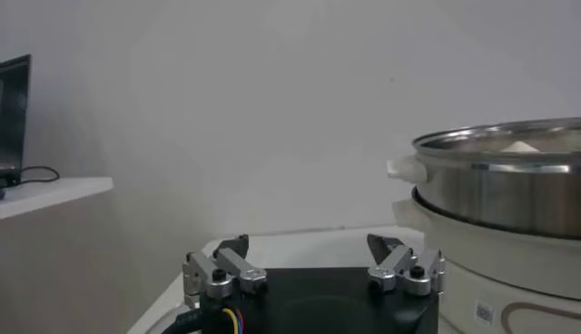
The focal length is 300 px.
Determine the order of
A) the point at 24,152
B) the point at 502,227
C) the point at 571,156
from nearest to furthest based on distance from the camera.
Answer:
the point at 571,156
the point at 502,227
the point at 24,152

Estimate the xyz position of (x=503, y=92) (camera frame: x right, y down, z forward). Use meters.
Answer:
(0.443, -0.166, 0.617)

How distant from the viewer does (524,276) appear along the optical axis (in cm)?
27.0

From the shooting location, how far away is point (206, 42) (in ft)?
2.128

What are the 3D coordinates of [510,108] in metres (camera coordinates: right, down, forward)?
(0.462, -0.133, 0.623)

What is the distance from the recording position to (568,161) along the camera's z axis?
0.234 metres

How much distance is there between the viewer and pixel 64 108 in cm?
71.0

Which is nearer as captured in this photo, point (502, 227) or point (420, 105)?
point (502, 227)

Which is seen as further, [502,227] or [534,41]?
[534,41]

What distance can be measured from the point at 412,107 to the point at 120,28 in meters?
0.664

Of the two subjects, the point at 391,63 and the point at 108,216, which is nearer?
the point at 391,63

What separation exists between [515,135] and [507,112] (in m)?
0.235

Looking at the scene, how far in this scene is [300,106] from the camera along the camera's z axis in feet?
2.173

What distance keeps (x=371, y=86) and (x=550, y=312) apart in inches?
19.26

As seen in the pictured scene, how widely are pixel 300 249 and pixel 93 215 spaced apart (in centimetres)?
54.8

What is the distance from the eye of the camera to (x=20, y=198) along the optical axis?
1.265ft

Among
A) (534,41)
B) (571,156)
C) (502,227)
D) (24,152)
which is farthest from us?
(24,152)

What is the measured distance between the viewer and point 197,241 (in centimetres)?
76.1

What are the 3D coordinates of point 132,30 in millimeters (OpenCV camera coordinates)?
(-348, -312, 656)

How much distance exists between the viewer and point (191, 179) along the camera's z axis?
0.723 meters

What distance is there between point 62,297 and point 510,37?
127.6cm

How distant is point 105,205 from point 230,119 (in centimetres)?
40.1

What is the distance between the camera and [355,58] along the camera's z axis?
63.0 centimetres
